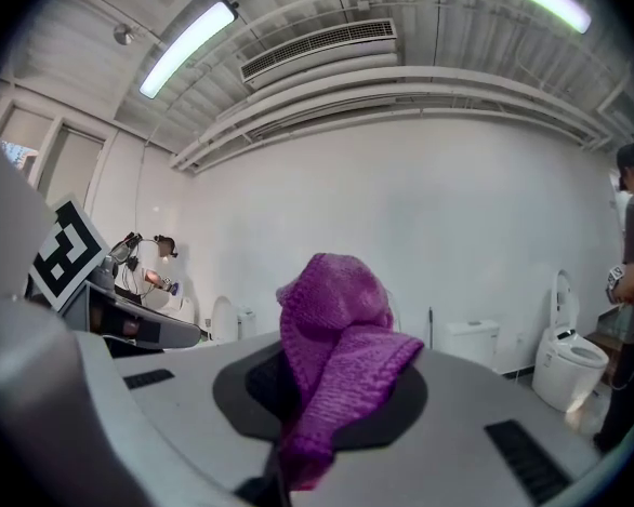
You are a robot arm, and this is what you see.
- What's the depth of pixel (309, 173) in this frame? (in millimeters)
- About 1584 mm.
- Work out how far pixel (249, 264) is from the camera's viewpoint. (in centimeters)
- About 177.3 cm.
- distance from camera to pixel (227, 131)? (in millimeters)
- About 1597 mm.
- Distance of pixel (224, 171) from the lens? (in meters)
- About 2.095 m.
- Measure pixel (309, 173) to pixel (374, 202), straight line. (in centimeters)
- About 73.8 cm.
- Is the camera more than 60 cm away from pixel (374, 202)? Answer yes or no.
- Yes.
